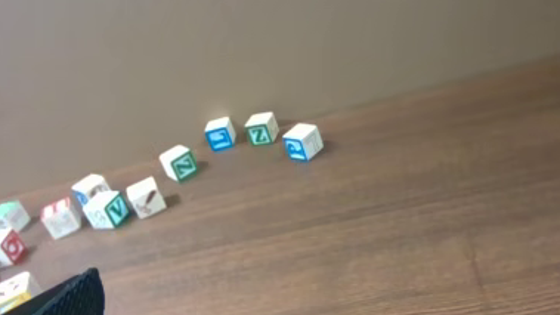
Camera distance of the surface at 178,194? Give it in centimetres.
56.7

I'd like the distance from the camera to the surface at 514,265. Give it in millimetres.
316

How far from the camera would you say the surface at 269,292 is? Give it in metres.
0.378

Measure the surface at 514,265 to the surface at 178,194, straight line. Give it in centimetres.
37.3

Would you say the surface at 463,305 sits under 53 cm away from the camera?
Yes

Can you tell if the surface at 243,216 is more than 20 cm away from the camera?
Yes

